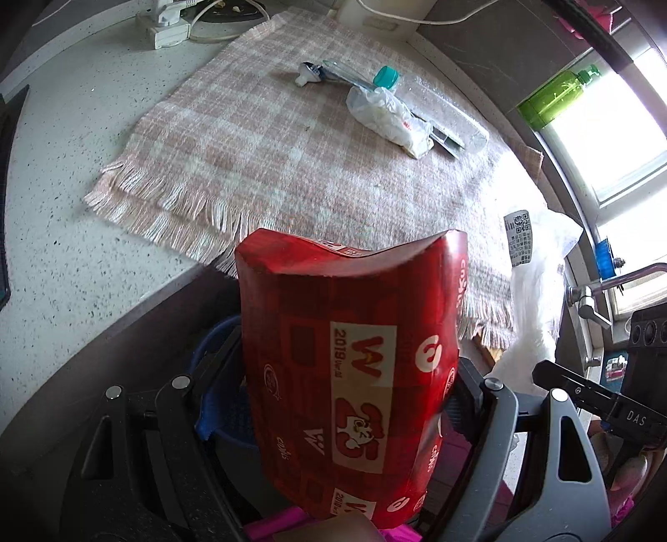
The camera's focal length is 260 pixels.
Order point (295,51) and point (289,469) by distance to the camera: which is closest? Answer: point (289,469)
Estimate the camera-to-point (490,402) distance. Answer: 2.4 inches
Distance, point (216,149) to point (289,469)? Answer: 8.6 inches
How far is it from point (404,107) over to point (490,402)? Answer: 10.4 inches
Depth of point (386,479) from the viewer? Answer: 2.5 inches
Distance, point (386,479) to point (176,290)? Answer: 6.9 inches
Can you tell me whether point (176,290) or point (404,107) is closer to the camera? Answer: point (176,290)
